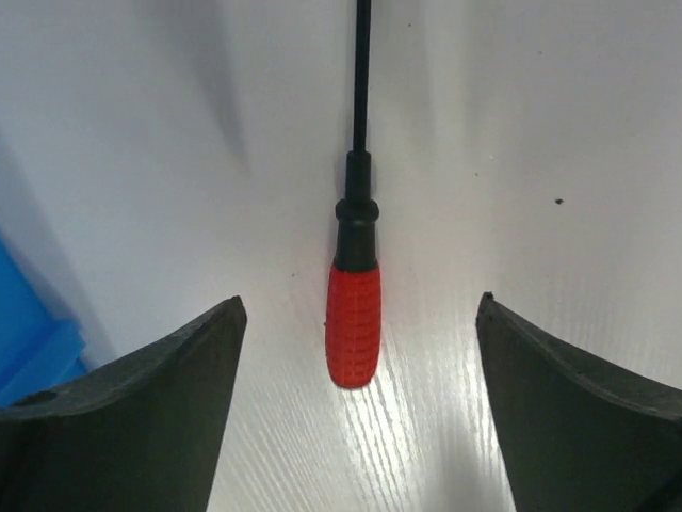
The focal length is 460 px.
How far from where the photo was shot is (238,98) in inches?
6.10

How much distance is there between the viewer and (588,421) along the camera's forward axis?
0.240ft

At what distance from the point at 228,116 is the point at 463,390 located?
162mm

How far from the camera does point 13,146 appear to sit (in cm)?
16.7

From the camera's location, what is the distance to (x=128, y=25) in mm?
145

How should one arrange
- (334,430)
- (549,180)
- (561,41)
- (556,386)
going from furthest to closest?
1. (334,430)
2. (549,180)
3. (561,41)
4. (556,386)

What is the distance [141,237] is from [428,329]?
0.410 feet

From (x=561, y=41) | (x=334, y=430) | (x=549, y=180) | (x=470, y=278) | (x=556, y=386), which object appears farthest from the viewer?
(x=334, y=430)

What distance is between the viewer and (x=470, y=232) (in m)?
0.18

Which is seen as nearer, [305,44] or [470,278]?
[305,44]

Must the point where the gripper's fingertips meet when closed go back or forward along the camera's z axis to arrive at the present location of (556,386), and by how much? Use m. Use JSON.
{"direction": "back", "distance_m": 0.064}

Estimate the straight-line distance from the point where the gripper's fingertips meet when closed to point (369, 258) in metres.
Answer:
0.03

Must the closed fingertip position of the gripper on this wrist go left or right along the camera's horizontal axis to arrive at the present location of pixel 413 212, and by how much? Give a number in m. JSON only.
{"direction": "right", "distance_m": 0.021}

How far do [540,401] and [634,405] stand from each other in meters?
0.03

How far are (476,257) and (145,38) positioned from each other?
14.0 cm

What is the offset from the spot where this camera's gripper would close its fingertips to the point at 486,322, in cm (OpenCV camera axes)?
(3.7, 0.3, -1.4)

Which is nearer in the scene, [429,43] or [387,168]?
[429,43]

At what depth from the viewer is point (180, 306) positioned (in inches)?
7.87

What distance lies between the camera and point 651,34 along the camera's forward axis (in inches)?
5.49

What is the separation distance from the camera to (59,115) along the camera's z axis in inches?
6.31

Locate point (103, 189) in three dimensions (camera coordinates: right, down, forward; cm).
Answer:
(-8.7, -2.5, 17.4)

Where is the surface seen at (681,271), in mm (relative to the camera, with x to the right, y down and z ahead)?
(142, 6, 183)

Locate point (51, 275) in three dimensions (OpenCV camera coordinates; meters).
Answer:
(-0.119, 0.008, 0.194)

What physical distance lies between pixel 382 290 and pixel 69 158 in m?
0.13

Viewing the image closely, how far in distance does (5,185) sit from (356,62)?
13.6 centimetres

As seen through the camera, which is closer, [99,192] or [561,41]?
[561,41]

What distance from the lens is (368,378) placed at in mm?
191
